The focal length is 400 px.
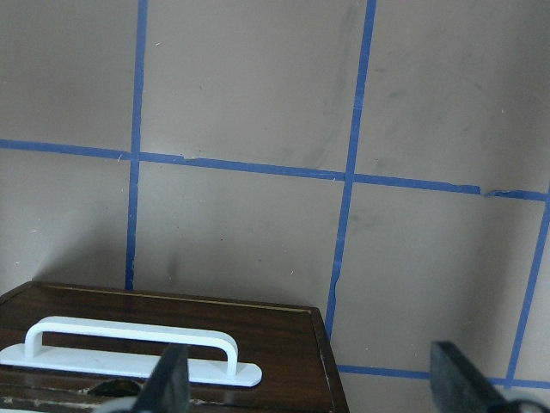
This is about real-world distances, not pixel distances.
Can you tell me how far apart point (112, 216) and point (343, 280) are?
0.282 m

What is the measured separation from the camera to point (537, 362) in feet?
1.632

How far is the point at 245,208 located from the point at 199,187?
58 millimetres

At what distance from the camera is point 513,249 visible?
18.60 inches

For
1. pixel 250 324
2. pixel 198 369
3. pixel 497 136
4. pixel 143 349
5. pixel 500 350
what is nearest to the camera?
pixel 198 369

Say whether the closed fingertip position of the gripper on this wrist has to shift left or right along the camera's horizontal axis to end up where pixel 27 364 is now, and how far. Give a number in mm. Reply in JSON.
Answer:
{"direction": "left", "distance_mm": 206}

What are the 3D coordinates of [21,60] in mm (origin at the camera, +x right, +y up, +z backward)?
(-282, 156, -429)

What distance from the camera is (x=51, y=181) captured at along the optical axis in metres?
0.452

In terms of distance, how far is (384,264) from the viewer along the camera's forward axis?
0.474m

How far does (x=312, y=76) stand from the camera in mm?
437

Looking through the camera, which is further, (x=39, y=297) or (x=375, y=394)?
(x=375, y=394)

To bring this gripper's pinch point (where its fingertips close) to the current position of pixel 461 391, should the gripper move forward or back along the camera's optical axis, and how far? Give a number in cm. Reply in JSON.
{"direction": "back", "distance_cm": 3.9}

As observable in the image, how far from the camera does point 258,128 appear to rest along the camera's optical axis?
0.445 metres

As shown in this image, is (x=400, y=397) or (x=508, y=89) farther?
(x=400, y=397)

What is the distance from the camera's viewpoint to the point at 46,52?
1.405ft

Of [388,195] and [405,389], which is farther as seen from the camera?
[405,389]

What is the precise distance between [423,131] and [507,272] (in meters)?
0.201

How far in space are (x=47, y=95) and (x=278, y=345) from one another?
1.198 feet

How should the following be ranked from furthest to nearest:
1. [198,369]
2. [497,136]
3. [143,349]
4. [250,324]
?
[497,136] → [250,324] → [143,349] → [198,369]

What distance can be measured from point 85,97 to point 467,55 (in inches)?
16.67

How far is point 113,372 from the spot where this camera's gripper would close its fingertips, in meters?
0.216

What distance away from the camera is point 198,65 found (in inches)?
17.06

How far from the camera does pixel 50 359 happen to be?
313 millimetres

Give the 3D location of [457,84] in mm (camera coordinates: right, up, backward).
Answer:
(197, 132, -440)

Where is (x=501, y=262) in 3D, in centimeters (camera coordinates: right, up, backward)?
(26.6, -7.0, -47.5)

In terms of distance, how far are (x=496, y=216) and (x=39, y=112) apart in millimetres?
534

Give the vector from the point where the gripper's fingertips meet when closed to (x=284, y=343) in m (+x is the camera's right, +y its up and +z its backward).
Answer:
(-0.006, -0.078, -0.233)
